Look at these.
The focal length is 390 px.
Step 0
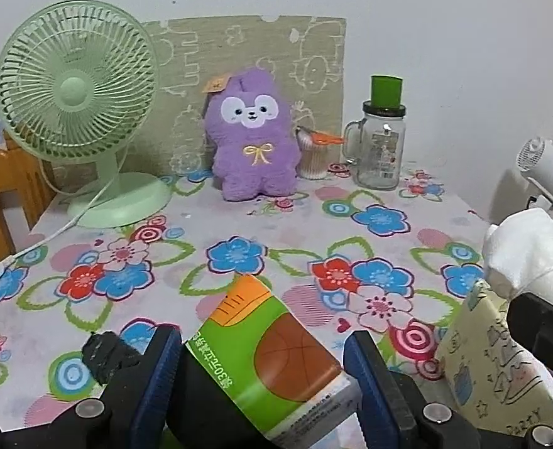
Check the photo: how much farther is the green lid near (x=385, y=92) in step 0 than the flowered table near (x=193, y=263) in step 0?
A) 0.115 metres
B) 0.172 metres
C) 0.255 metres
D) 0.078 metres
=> A
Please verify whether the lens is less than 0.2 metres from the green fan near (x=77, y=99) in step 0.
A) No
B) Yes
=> A
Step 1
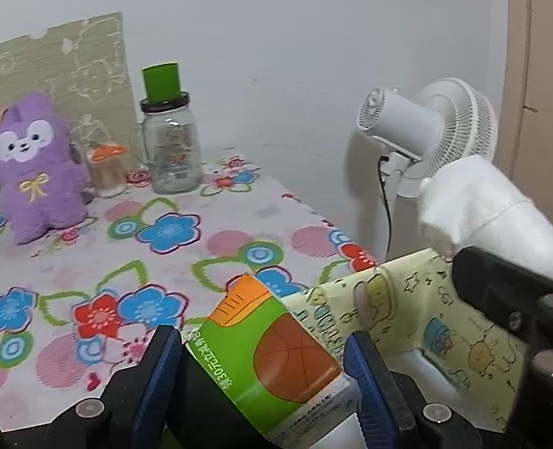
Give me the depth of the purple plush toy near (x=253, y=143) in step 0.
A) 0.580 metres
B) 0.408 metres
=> A
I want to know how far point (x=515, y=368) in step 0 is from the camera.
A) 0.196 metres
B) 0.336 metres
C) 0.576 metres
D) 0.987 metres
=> A
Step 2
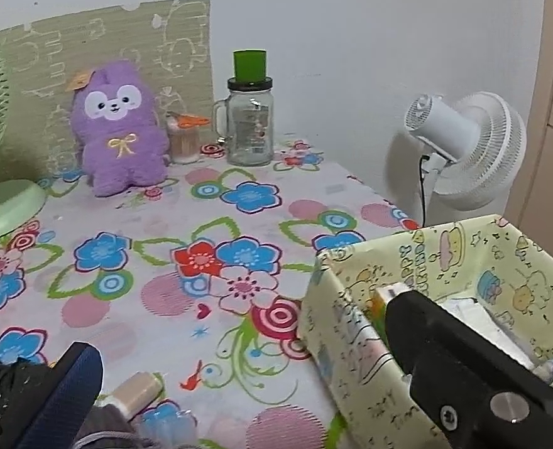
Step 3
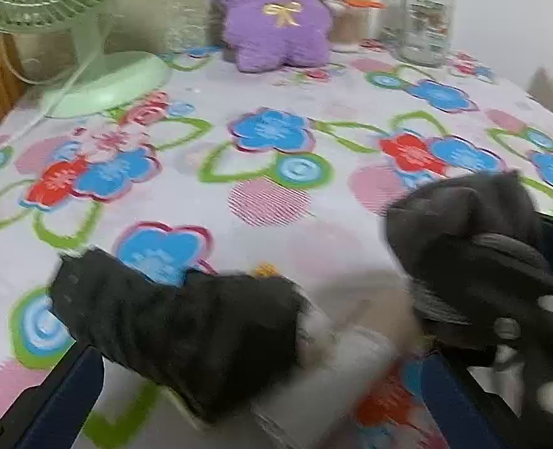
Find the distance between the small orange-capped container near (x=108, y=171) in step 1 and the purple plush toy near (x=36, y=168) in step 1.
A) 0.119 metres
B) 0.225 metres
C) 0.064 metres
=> A
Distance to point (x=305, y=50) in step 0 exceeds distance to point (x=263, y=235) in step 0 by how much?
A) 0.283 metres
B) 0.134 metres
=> B
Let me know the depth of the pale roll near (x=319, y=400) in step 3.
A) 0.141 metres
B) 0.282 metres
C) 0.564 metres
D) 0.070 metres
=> A
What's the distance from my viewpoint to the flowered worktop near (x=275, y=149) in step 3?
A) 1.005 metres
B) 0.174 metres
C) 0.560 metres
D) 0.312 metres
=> D
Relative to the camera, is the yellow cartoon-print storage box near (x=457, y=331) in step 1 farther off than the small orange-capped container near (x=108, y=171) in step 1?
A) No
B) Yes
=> A
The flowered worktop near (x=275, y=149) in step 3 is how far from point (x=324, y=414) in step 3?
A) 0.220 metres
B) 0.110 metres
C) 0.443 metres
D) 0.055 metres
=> A
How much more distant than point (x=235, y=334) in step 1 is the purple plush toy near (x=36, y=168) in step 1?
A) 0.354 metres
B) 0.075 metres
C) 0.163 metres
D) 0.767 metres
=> A
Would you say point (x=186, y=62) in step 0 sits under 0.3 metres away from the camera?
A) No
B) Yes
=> A
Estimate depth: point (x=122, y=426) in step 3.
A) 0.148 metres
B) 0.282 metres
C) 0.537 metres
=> A
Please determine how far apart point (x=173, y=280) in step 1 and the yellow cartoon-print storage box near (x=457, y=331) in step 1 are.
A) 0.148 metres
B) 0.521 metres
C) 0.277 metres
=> C
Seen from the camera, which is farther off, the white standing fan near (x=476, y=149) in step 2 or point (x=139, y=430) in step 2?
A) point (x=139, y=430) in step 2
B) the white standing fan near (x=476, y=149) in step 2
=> B
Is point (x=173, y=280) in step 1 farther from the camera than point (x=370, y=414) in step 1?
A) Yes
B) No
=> A
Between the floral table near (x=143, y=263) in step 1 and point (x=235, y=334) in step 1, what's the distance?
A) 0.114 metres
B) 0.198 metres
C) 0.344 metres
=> C
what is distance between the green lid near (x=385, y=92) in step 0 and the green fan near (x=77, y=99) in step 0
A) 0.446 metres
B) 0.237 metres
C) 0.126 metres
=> A
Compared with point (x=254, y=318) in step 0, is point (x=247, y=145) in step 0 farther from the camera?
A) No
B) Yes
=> B
